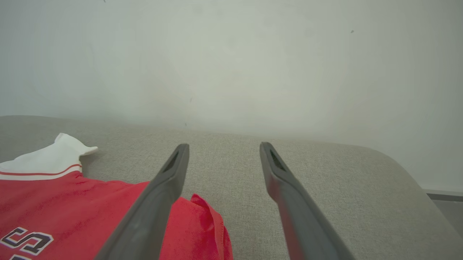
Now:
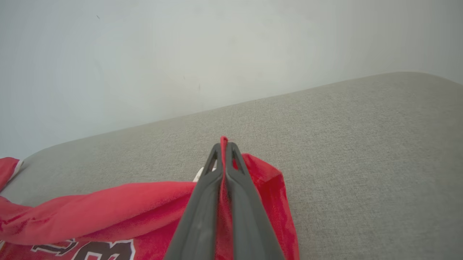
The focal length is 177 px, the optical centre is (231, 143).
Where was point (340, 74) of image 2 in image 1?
[322, 127]
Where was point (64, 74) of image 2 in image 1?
[47, 41]
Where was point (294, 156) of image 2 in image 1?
[259, 225]
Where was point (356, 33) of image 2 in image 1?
[347, 98]
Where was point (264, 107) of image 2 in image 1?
[247, 151]
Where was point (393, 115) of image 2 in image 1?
[350, 203]
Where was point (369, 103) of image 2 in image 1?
[336, 181]
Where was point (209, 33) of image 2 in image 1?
[215, 54]
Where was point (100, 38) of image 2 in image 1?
[97, 19]
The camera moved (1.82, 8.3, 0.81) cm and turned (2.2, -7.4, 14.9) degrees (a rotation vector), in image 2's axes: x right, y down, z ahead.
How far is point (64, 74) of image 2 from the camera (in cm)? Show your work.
Same point in image 1: (47, 41)
Lens distortion: too large to triangulate
Depth by eye: about 53.3 cm
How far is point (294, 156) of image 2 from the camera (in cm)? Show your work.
Same point in image 1: (259, 225)
Lens distortion: small
Corrected for the turn = (259, 225) rotated by (-2.2, 7.4, -14.9) degrees = (306, 223)
Disparity in y = 223 - 156 = 67 px
Pixels from centre = 223 - 143 = 80 px
Depth = (focal length * move down - pixels from centre * move ahead) / disparity = (177 * 8.3 - 80 * 0.81) / 67 = (1469.1 - 64.8) / 67 = 1404.3 / 67 = 21.0 cm
